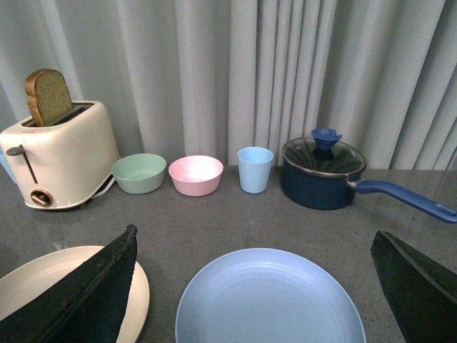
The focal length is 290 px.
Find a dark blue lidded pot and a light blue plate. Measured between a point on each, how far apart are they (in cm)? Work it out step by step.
Dark blue lidded pot: at (323, 172), depth ~ 52.0 cm
Light blue plate: at (270, 301), depth ~ 38.2 cm
Gap in the image plane ~ 20.9 cm
Depth gap = 52.0 - 38.2 = 13.8 cm
Distance = sqrt(gap in the image plane**2 + depth gap**2) = sqrt(20.9**2 + 13.8**2) = 25.0 cm
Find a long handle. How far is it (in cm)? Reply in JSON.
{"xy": [403, 198], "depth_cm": 45.1}
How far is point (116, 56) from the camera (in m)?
0.614
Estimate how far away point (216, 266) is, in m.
0.404
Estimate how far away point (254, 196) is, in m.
0.602
